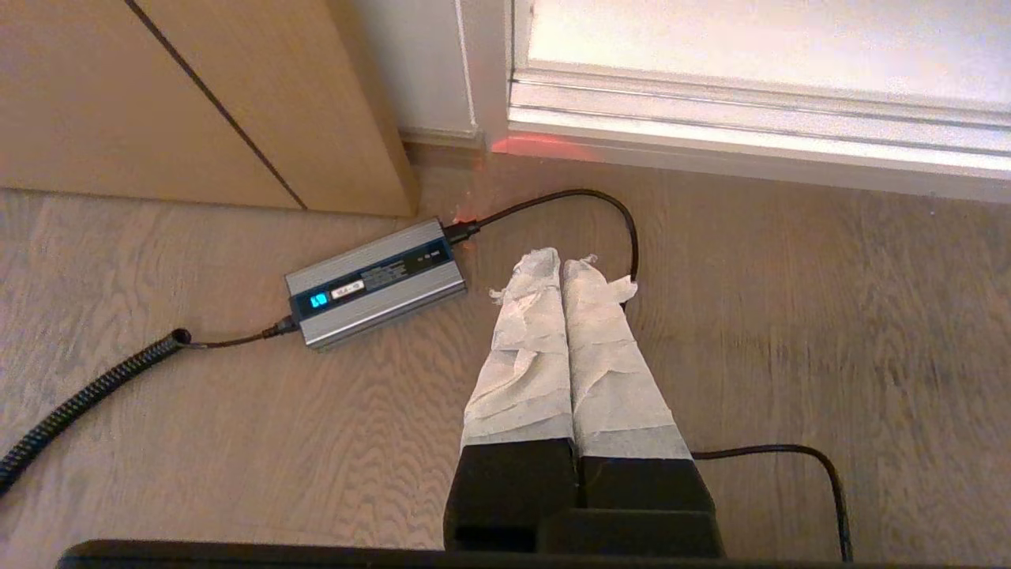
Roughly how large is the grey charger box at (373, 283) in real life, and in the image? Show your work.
True size ≈ 22.8 cm
Endpoints: (294, 316), (451, 252)
Apparent size = √((451 - 294)² + (316 - 252)²) = 170 px
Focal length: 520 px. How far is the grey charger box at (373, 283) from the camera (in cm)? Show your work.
Depth = focal length × true size / apparent size = 520 × 22.8 / 170 = 69.7 cm
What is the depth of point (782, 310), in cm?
75.0
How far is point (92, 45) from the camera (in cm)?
46.8
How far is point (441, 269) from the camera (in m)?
0.714
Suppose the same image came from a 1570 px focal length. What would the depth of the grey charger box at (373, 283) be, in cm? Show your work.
Depth = focal length × true size / apparent size = 1570 × 22.8 / 170 = 210.6 cm
